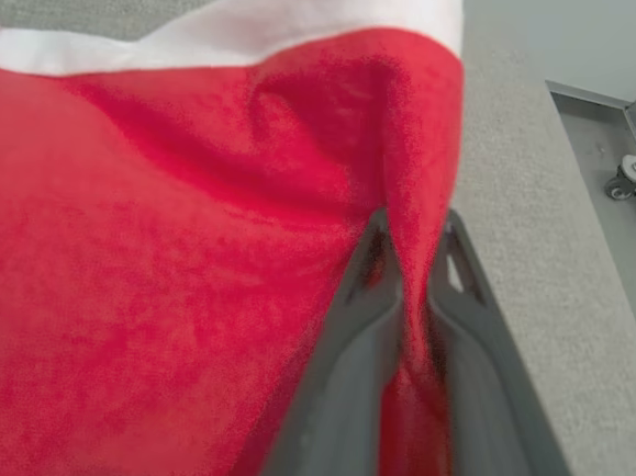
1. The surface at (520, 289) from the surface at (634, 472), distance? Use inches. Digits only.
2.9
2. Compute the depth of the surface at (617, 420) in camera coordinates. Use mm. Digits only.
183
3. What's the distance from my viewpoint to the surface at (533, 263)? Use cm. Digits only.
20.6
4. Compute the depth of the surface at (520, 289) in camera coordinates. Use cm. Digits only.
19.8
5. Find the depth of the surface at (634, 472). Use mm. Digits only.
174
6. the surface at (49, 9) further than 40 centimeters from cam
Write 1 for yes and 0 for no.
0
